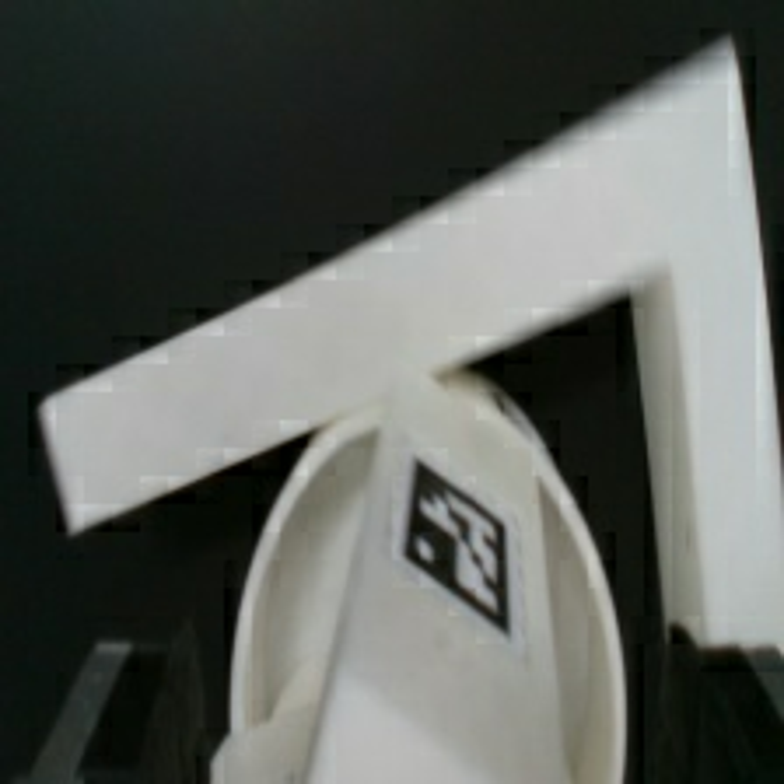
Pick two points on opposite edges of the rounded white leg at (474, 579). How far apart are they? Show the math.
Physical size: about 8.8 cm
Opposite edges: (250, 579), (603, 579)
Apparent size = 603 - 250 = 353 px
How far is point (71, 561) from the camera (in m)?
0.177
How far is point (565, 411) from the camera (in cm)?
16.2
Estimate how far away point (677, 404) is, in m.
0.137
